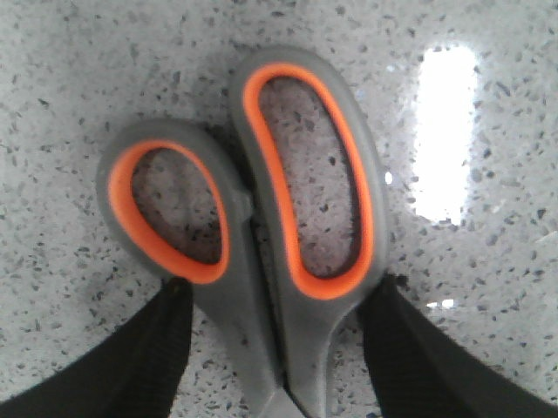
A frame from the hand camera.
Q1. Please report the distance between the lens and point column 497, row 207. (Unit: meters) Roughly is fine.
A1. 0.12 meters

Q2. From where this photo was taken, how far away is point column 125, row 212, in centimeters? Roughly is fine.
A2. 13 centimeters

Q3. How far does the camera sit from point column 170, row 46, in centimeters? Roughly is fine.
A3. 12 centimeters

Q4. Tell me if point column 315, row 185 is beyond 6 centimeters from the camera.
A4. yes

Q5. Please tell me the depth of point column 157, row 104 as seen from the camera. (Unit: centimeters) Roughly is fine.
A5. 13 centimeters

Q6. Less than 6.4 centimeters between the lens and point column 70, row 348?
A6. no

